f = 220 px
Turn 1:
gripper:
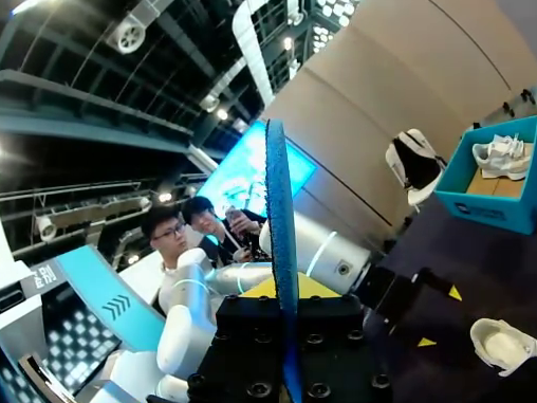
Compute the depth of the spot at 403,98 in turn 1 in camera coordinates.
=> 5.7 ft
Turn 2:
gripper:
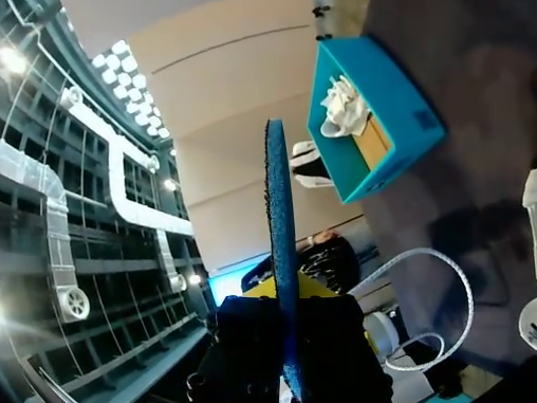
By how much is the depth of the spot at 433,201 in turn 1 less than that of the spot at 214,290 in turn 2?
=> 3.2 ft
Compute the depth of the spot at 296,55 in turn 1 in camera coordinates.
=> 21.9 ft
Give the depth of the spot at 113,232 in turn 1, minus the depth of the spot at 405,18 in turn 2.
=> 20.6 ft
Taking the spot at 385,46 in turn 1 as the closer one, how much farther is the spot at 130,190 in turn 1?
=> 16.1 ft
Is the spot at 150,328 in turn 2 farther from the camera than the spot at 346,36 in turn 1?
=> Yep
